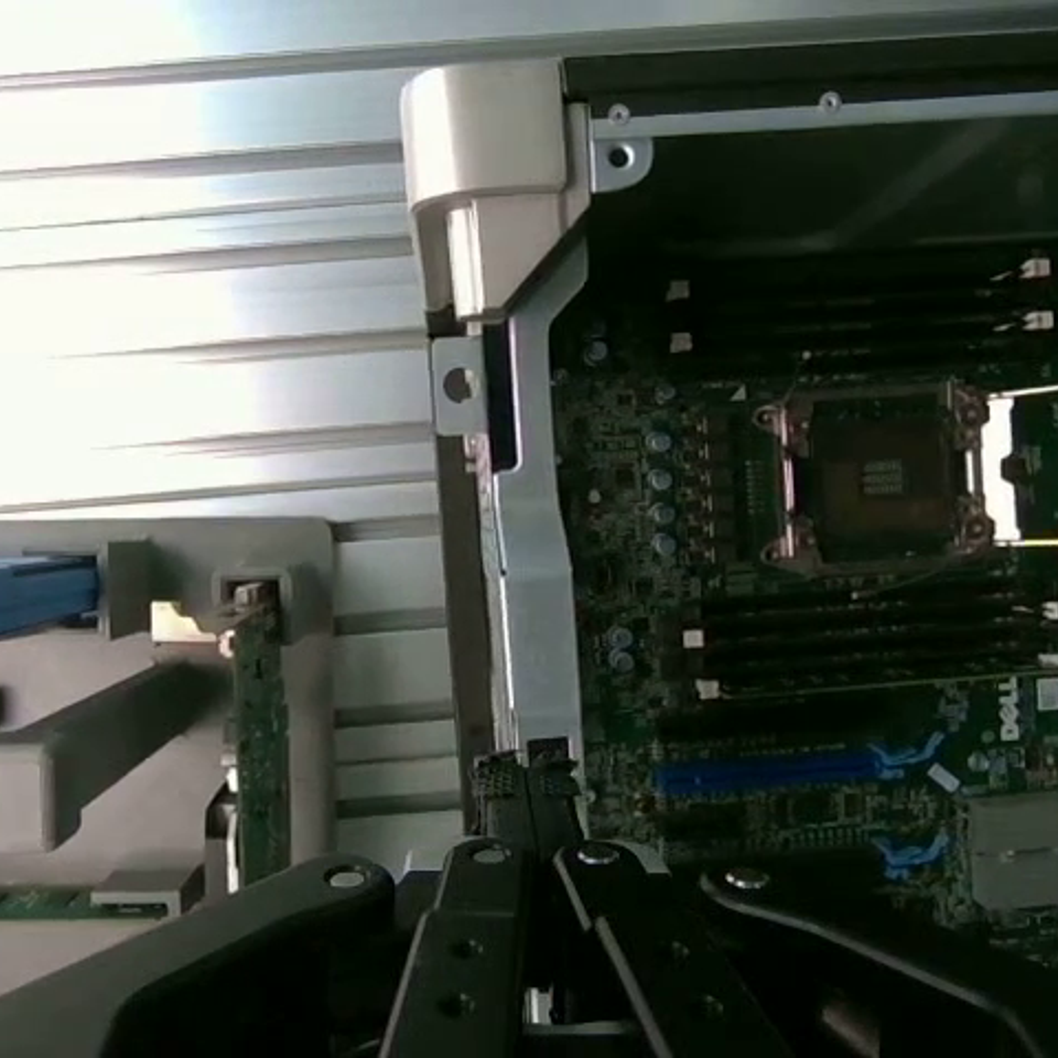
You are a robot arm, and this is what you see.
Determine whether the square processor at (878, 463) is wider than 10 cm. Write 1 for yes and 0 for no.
0

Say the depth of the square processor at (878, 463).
The square processor at (878, 463) sits 35.1 cm from the camera.

